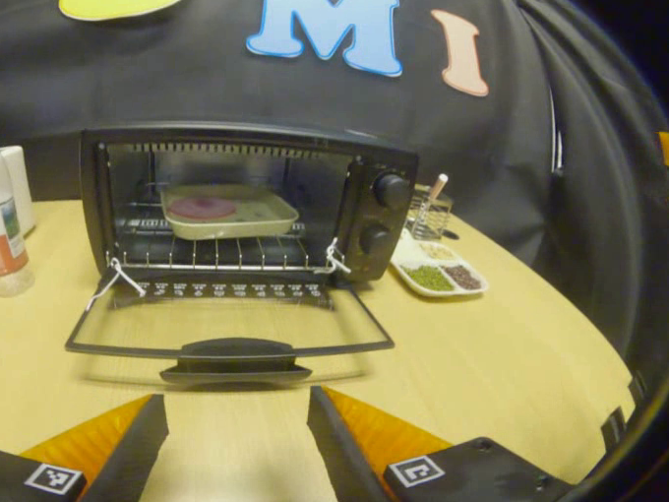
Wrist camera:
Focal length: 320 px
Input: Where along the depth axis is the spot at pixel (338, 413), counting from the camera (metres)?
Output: 0.117 m
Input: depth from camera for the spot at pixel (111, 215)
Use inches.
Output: 10.1 in
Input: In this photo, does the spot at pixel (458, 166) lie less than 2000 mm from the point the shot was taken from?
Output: yes
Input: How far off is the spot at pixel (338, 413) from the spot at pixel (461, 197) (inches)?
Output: 34.3 in
